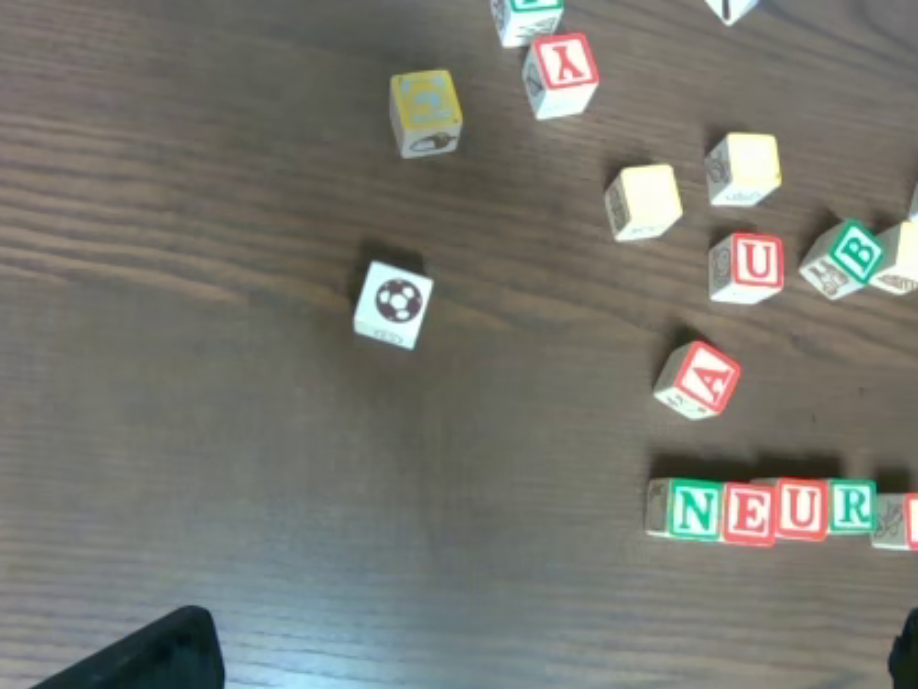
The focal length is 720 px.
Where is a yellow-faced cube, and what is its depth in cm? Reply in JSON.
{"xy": [641, 197], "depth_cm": 37.5}
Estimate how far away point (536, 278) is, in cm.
38.6
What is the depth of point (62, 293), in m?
0.33
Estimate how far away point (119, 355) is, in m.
0.33
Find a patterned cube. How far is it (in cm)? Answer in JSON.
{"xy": [745, 161], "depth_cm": 39.5}
